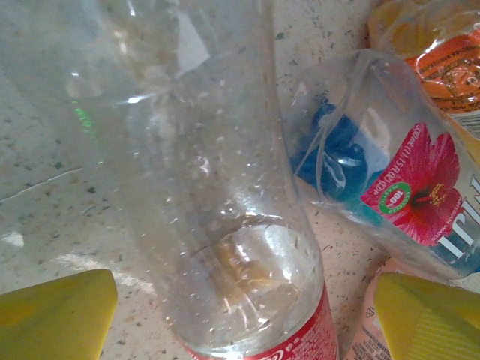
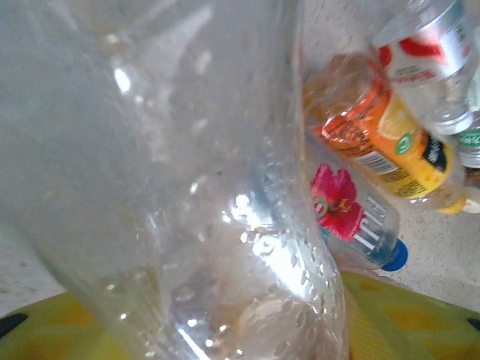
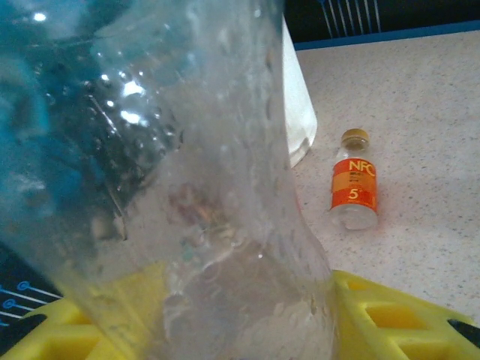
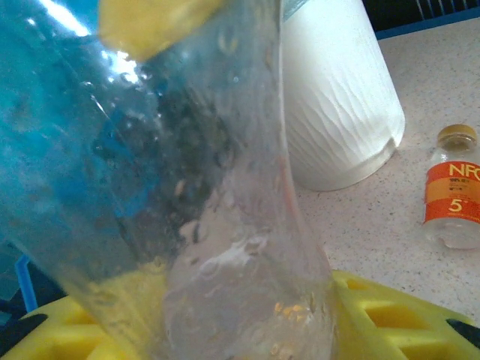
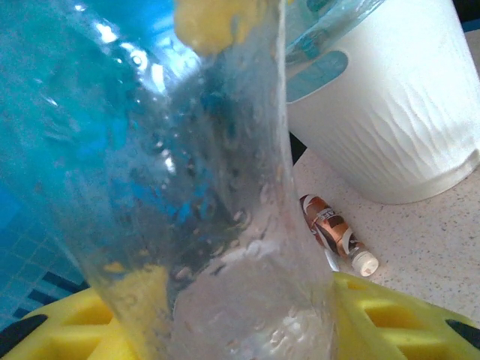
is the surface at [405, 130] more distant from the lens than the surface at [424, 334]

yes

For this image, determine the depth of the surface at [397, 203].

437 millimeters

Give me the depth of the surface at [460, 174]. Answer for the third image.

370 millimeters

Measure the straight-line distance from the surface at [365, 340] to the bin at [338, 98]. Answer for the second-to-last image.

363 millimeters

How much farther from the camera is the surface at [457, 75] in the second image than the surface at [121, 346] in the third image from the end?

185 millimeters

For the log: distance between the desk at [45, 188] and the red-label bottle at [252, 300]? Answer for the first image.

83 millimeters

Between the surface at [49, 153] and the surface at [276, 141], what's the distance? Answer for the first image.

94 millimeters

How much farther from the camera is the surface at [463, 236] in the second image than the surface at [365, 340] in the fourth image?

328 millimeters

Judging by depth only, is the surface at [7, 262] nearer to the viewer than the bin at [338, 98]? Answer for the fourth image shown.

no

